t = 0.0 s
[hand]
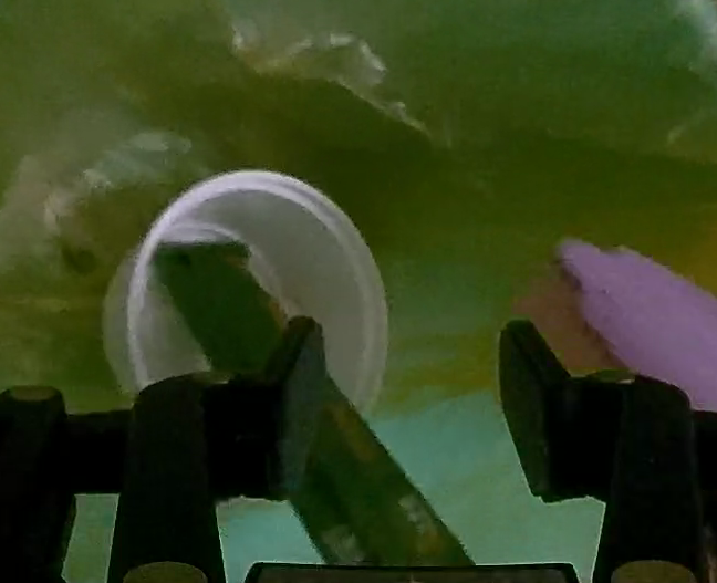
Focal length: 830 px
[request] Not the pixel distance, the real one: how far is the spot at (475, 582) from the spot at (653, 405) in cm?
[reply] 4.1
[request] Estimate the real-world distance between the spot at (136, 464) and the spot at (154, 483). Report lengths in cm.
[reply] 0.5
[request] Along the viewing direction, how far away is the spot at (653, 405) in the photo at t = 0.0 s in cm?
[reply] 9.5
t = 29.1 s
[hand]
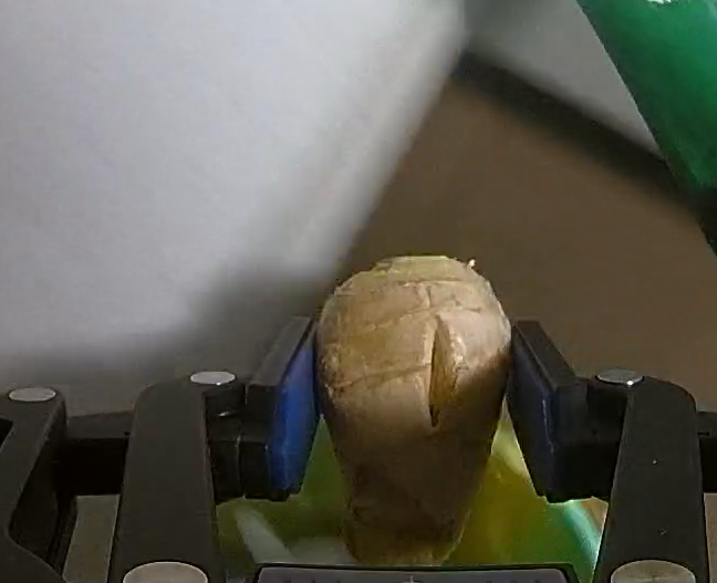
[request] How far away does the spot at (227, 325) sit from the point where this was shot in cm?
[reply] 19.1
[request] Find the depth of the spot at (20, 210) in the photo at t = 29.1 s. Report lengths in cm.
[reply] 19.0
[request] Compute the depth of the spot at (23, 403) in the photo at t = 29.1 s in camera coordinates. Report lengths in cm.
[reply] 9.4
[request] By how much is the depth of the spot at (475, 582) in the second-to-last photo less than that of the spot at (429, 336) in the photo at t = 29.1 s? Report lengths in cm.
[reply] 6.3
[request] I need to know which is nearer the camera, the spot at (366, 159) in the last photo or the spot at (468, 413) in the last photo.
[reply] spot at (468, 413) in the last photo
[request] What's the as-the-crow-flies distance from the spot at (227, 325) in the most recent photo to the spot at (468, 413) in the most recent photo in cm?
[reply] 7.9
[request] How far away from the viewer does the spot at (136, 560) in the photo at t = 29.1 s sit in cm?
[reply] 7.0
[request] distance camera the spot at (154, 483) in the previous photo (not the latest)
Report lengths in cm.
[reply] 8.3
